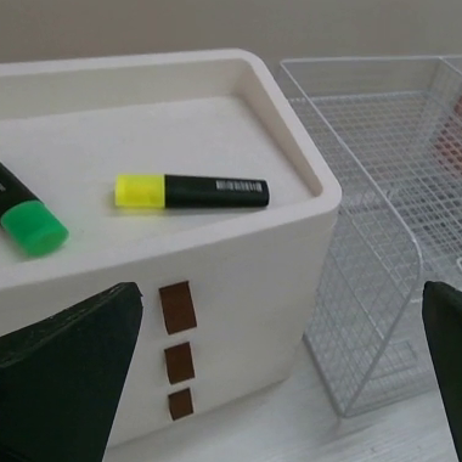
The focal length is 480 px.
How distant is the box at (78, 123) from the gripper fingertips, in m? Answer in a sentence.
Distance from the claw tips to the box at (78, 123) is estimated at 0.305m.
How far should the hand move laterally to line up with the green cap, in m? Answer in a sentence.
With respect to the gripper tips, the lateral displacement of the green cap is 0.153m left.
is the green highlighter on the gripper's right side
(yes/no)
no
What's the remaining forward stroke to the green cap, in m? Answer in a sentence.
Projected onto the approach axis, the distance from the fingertips to the green cap comes to 0.105m.
How much reach is still needed along the approach axis to get level with the green highlighter, in m? Answer in a sentence.
The along-axis distance from the fingertips to the green highlighter works out to 0.120m.
